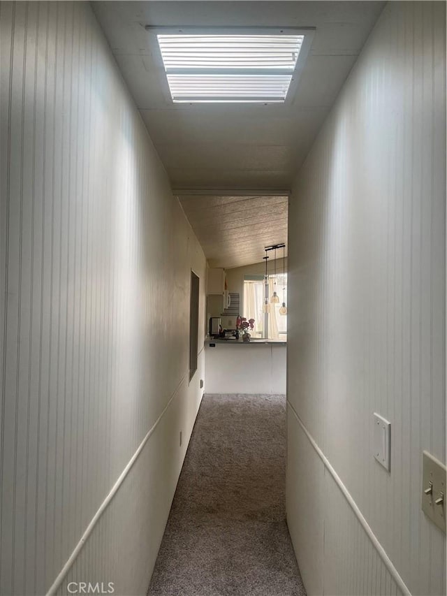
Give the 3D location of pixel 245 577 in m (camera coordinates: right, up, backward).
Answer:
(0.12, -1.58, -1.92)

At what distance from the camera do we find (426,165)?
2.44 ft

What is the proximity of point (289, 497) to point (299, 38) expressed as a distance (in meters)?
2.55

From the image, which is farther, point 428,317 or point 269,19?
point 269,19

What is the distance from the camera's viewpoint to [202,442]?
3875mm

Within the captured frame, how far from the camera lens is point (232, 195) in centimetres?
252

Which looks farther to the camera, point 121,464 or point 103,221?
point 121,464

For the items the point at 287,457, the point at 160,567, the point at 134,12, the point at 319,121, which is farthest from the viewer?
the point at 287,457

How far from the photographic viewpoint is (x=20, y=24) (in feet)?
2.15

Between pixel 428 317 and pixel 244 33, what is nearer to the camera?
pixel 428 317

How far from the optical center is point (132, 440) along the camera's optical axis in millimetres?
1484

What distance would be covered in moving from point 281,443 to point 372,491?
306 cm

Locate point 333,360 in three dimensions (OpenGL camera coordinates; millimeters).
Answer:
(465, -266, -1440)

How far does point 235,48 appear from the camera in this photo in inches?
44.5

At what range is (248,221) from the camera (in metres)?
3.76

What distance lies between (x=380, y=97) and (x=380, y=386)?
2.73ft

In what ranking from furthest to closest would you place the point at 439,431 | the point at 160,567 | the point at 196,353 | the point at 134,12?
the point at 196,353 > the point at 160,567 > the point at 134,12 > the point at 439,431

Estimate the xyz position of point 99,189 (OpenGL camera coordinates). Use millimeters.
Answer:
(-391, 341, -1073)

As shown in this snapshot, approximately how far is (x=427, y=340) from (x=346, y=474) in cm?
75

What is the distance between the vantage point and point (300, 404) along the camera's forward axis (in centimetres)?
206

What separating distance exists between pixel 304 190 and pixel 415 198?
52.6 inches

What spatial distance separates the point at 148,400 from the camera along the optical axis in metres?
1.79

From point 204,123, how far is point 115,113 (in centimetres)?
53
